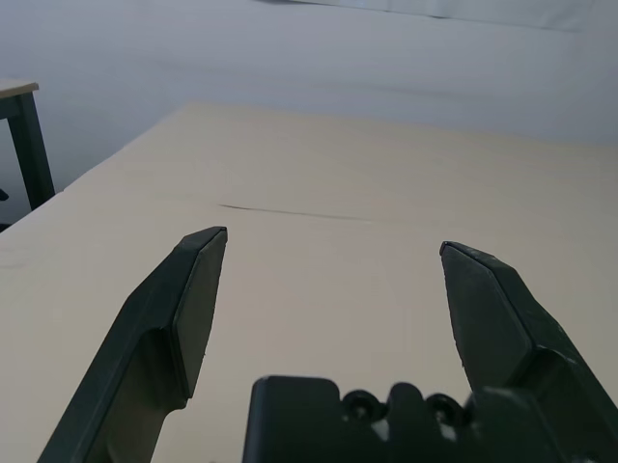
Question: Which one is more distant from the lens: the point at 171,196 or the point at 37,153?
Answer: point at 37,153

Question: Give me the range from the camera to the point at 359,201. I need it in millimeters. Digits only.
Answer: 472

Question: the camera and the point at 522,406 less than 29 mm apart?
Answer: No

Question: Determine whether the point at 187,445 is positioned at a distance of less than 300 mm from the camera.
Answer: Yes

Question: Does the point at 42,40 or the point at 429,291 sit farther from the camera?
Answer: point at 42,40

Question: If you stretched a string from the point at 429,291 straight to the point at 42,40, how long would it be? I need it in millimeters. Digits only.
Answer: 1198

